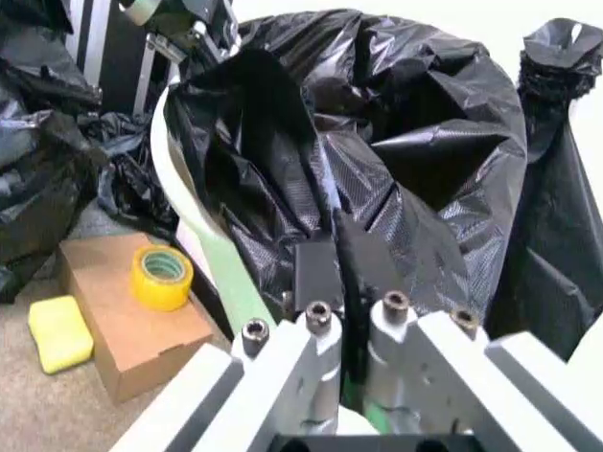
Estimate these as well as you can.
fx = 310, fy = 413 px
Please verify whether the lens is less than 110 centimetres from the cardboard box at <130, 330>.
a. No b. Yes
b.
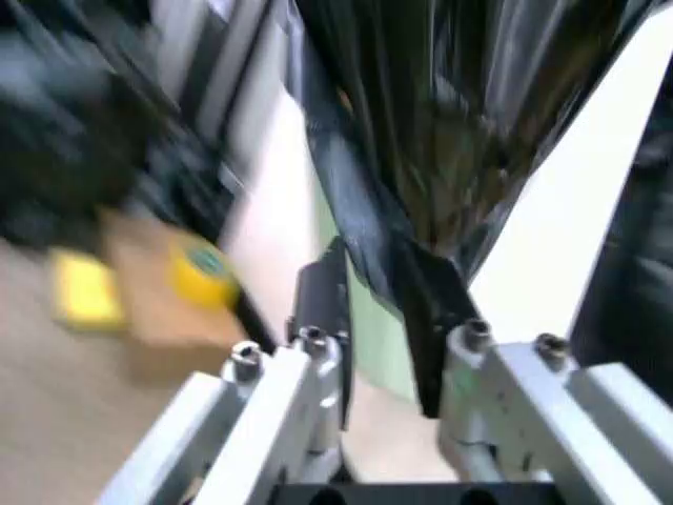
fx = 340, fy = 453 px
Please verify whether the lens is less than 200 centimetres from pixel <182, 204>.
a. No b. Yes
b.
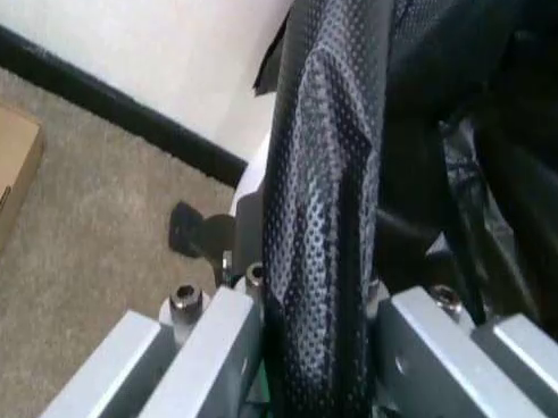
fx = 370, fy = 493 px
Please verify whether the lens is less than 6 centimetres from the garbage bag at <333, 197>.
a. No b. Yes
a.
